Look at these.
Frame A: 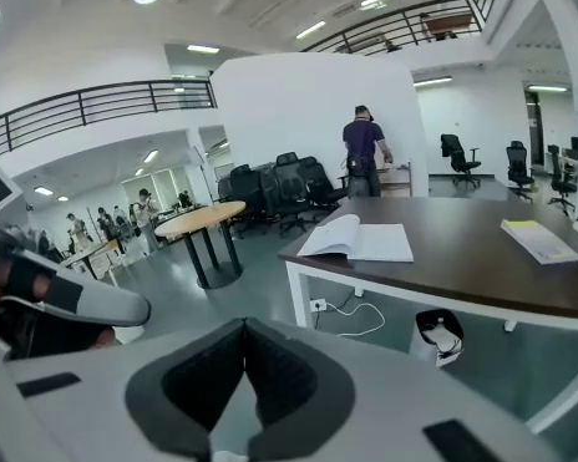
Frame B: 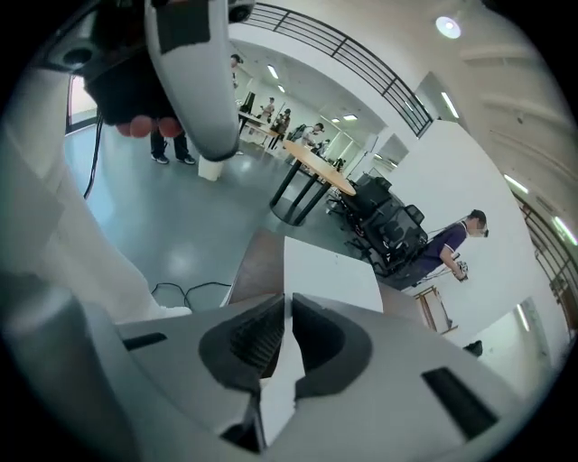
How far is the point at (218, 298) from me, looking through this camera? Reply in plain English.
The depth is 79 centimetres.
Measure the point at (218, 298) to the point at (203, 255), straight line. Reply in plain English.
Somewhere around 34 centimetres.
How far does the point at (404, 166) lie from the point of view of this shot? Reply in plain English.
Somewhere near 283 centimetres.
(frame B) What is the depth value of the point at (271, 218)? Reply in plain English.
I'd estimate 164 centimetres.
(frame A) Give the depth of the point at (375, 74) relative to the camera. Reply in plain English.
The camera is 224 centimetres from the point at (375, 74).
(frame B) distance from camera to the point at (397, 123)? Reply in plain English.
It's 237 centimetres away.
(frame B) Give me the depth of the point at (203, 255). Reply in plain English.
It's about 93 centimetres away.
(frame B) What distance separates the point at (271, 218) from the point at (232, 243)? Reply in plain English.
Around 63 centimetres.
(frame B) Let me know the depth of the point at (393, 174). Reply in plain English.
Somewhere near 313 centimetres.
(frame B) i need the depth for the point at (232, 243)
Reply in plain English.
114 centimetres.
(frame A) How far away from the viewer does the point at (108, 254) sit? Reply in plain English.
About 336 centimetres from the camera.
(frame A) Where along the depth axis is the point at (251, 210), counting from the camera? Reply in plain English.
Roughly 300 centimetres from the viewpoint.
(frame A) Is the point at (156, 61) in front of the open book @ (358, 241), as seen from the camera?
No.
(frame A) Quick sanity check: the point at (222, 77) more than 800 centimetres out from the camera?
No.
